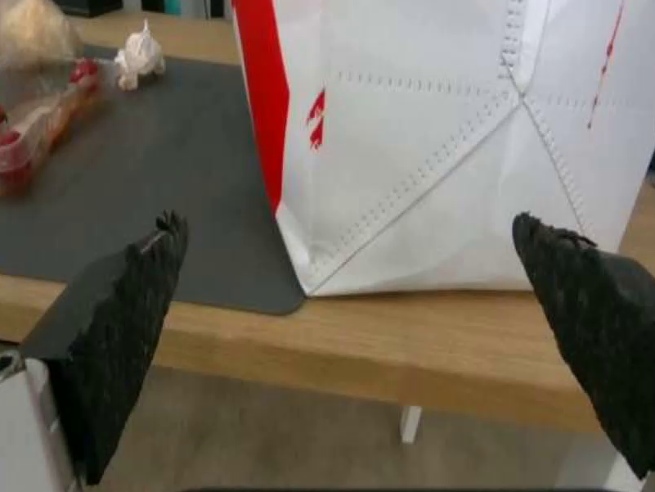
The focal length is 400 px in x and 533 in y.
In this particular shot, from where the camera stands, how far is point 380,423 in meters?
1.14

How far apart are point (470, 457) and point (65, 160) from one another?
1103 millimetres

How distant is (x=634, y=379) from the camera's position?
0.09m

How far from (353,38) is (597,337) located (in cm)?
14.0

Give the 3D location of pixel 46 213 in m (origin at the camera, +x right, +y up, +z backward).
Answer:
(-0.192, 0.017, -0.267)

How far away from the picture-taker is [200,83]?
0.48m

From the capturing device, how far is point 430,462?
1073 millimetres

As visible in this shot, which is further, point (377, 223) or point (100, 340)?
point (377, 223)

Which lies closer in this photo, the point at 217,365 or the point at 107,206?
the point at 217,365

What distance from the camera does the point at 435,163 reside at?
208mm

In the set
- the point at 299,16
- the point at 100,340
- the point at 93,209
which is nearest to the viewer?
the point at 100,340

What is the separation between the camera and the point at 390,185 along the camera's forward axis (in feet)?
0.69

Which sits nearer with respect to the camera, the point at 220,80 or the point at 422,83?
the point at 422,83

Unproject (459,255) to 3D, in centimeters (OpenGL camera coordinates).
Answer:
(7.4, -0.4, -22.6)

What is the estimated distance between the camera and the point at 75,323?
0.08m

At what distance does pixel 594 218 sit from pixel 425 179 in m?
0.10

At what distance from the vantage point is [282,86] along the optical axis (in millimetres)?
210

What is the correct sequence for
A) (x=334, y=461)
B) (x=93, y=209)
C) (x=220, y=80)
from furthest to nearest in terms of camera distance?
1. (x=334, y=461)
2. (x=220, y=80)
3. (x=93, y=209)

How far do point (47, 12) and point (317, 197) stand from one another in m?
0.45

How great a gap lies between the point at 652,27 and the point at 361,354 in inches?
7.54

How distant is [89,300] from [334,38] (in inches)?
5.71

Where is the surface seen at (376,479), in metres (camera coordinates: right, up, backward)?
(0.124, -0.441, -1.021)

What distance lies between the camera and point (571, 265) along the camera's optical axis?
10.7 centimetres
